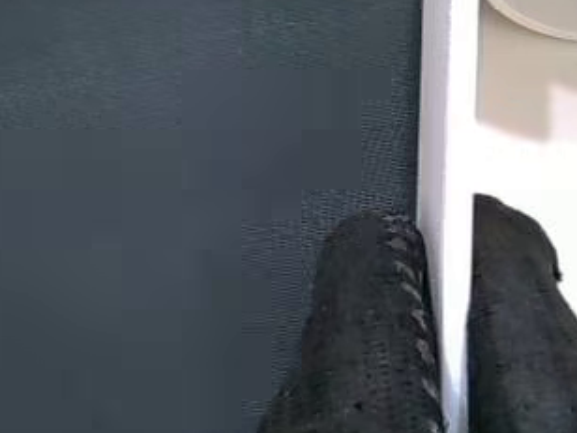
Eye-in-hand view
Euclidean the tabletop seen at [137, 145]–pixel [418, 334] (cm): 9.8
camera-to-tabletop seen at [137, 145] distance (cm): 15.4
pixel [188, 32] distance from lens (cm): 15.6
